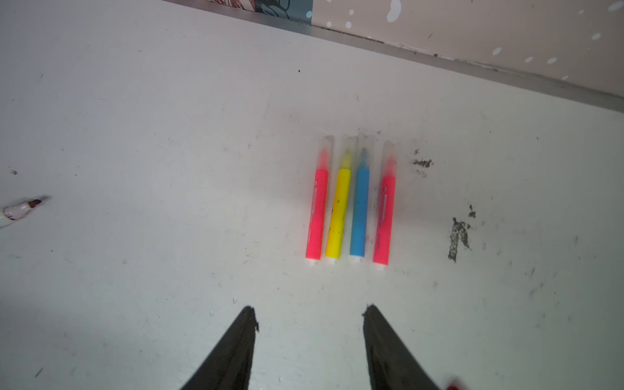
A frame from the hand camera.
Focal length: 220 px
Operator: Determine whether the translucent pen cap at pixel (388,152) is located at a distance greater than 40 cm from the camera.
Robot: No.
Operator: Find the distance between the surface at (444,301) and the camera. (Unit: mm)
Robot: The camera is 236 mm from the surface at (444,301).
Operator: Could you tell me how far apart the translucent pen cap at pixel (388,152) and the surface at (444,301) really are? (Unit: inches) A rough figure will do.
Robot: Estimated: 7 in.
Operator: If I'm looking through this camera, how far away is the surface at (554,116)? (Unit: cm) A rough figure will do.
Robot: The camera is 30 cm from the surface at (554,116).
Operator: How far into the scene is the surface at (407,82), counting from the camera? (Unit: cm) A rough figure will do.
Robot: It's roughly 30 cm from the lens.
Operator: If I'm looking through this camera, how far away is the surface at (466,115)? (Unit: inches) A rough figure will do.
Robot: Roughly 11 in.
